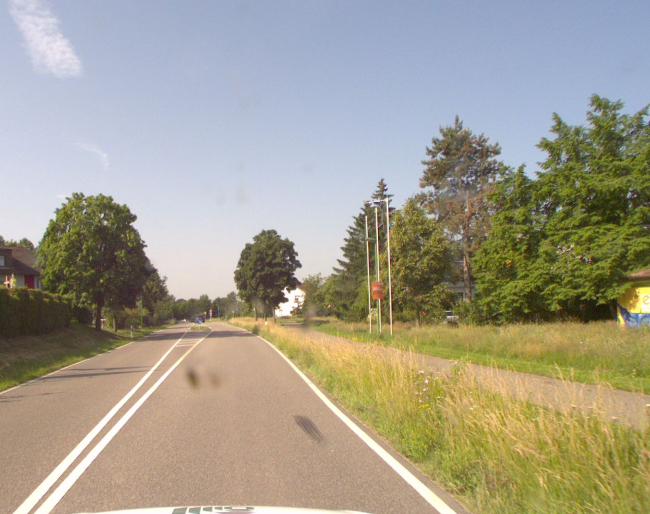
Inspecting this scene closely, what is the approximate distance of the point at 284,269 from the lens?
168 feet

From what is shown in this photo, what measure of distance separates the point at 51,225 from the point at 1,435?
3007 centimetres

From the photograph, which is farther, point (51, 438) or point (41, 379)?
point (41, 379)

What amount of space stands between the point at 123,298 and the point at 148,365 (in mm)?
28540

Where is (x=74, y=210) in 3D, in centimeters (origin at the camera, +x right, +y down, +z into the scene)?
(-1747, -338, 3300)

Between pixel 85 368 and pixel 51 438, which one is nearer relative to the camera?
pixel 51 438

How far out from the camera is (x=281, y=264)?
173 feet

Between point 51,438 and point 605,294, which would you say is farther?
point 605,294

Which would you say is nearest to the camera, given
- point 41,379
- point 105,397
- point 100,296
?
point 105,397

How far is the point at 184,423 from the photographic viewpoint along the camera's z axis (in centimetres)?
662

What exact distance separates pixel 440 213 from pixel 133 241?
962 inches

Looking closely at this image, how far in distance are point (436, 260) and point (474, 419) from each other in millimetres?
30631

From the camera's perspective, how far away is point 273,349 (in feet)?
74.7

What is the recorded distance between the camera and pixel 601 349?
12706mm

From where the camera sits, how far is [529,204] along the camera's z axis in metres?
30.8

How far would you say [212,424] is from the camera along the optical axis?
22.0 feet

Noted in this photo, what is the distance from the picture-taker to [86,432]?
6.00 m

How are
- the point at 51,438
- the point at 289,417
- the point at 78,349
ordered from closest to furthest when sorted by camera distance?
the point at 51,438, the point at 289,417, the point at 78,349

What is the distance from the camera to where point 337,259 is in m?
66.4

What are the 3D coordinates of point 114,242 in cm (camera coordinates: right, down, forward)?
(-1675, -133, 3795)

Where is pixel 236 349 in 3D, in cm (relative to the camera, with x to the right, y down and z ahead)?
(-408, 411, 2239)

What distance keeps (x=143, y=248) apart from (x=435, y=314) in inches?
888

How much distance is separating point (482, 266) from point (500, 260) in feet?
6.33
